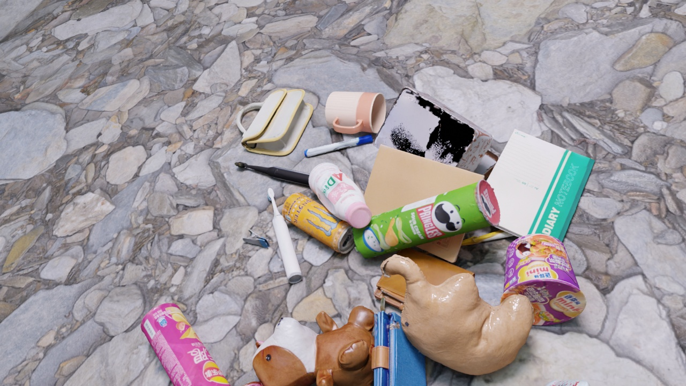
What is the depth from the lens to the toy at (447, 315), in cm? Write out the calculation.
Opposite edges: (380, 267), (531, 328)
Actual size across the view ≈ 22.0 cm
Apparent size = √((531 - 380)² + (328 - 267)²) = 163 px
Focal length ≈ 490 px
Depth = focal length · actual size / apparent size = 490 · 22.0 / 163 = 66.1 cm
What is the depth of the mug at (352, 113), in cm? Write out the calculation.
Opposite edges: (325, 112), (386, 112)
Actual size across the view ≈ 12.7 cm
Apparent size = 386 - 325 = 61 px
Depth = focal length · actual size / apparent size = 490 · 12.7 / 61 = 102.0 cm
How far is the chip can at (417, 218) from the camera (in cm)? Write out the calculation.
Opposite edges: (353, 237), (497, 200)
Actual size across the view ≈ 23.6 cm
Apparent size = √((497 - 353)² + (237 - 200)²) = 149 px
Depth = focal length · actual size / apparent size = 490 · 23.6 / 149 = 77.6 cm
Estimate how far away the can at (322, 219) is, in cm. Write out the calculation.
Opposite edges: (284, 202), (354, 245)
Actual size across the view ≈ 14.9 cm
Apparent size = √((354 - 284)² + (245 - 202)²) = 82 px
Depth = focal length · actual size / apparent size = 490 · 14.9 / 82 = 89.0 cm
